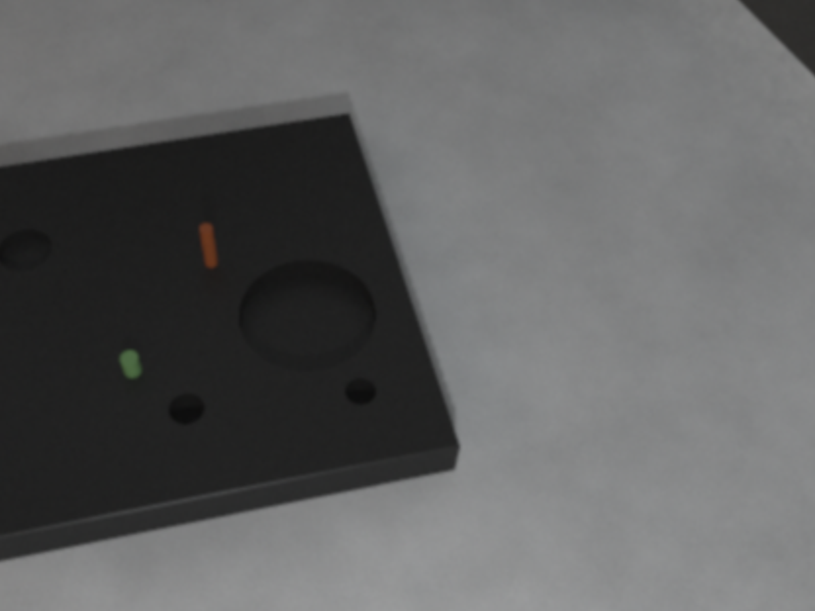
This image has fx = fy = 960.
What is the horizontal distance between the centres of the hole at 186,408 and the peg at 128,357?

roughly 1 inch

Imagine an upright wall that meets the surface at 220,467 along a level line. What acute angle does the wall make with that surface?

roughly 90°

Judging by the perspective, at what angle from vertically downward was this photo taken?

roughly 37°

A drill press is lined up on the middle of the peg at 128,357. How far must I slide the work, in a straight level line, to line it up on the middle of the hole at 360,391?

roughly 3 inches

